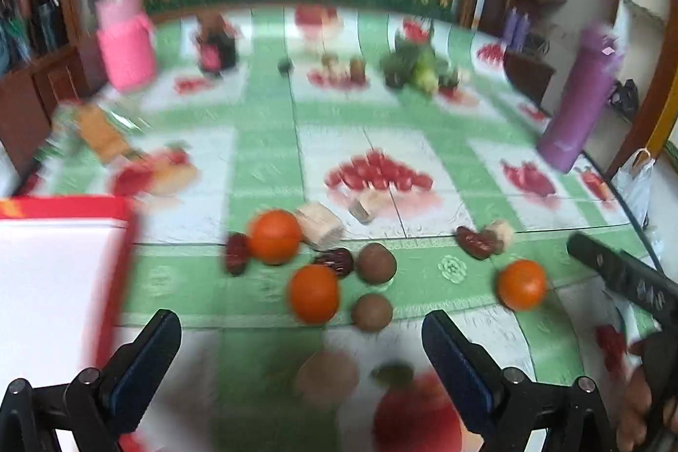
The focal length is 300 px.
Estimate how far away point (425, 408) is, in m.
0.13
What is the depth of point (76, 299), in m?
0.15
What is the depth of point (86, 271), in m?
0.16
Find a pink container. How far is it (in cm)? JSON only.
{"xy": [124, 45], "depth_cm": 30.1}
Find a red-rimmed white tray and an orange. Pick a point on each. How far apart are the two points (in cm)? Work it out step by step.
Red-rimmed white tray: at (57, 271), depth ≈ 15.8 cm
Orange: at (313, 286), depth ≈ 14.6 cm
Gap across the image ≈ 17.8 cm
Depth gap = 15.8 − 14.6 = 1.2 cm
Distance = √(gap across the image² + depth gap²) = √(17.8² + 1.2²) = 17.8 cm
